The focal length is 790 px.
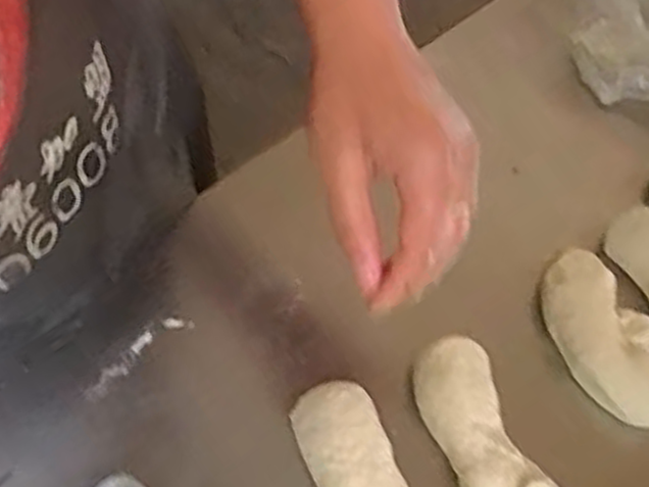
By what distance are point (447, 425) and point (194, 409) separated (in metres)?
0.255

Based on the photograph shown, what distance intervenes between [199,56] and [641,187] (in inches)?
12.18

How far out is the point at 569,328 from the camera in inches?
17.81

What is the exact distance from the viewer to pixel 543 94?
23.78 inches

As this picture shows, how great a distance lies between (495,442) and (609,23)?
341 millimetres

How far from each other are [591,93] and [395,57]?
0.996 feet

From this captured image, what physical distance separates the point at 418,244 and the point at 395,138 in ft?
0.150

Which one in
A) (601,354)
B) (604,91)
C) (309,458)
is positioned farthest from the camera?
(604,91)

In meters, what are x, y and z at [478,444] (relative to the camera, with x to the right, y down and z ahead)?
(0.079, 0.103, 0.404)

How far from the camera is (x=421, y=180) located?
0.326 metres

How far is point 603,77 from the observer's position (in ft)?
1.889

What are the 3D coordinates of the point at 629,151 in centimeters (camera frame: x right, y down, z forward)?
(21.1, -6.3, 55.6)

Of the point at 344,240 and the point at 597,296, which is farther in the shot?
the point at 597,296

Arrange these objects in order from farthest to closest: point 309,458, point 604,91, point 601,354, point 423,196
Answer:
point 604,91
point 601,354
point 309,458
point 423,196

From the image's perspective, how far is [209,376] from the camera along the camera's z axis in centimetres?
61.3

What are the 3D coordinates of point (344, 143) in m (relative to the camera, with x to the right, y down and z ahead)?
(0.008, -0.042, 0.336)

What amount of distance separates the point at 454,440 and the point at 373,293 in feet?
0.359

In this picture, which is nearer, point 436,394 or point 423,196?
point 423,196

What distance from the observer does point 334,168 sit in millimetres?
341

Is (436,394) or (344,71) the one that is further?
(436,394)

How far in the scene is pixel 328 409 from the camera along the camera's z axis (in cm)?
40.3

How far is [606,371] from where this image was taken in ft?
1.429

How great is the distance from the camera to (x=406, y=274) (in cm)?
34.4
